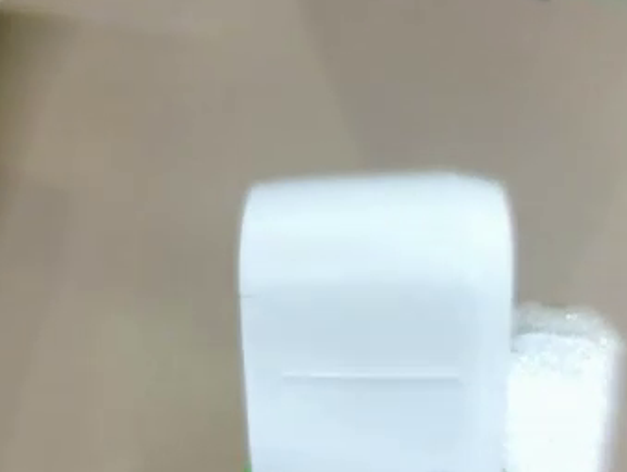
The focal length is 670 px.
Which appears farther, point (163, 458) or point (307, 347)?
point (163, 458)

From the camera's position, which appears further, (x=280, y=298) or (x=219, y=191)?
(x=219, y=191)

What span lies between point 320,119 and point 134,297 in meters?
0.19

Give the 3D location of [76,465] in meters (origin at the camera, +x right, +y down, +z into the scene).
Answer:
(-0.181, 0.170, 0.469)

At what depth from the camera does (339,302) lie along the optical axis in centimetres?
10.3

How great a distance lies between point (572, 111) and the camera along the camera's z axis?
458 millimetres

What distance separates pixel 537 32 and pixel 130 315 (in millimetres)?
369

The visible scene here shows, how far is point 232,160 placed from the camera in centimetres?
49.4

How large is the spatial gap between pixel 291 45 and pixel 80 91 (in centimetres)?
17.6

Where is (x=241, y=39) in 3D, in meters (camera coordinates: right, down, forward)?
(-0.056, -0.154, 0.512)

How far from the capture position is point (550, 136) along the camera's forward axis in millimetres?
457

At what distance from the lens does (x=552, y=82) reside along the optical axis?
1.525ft

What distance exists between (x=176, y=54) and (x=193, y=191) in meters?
0.12

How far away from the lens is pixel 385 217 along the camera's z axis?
10.4cm

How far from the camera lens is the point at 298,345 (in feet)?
0.34

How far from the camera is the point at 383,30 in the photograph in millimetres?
494

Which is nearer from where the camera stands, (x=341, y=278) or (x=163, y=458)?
(x=341, y=278)
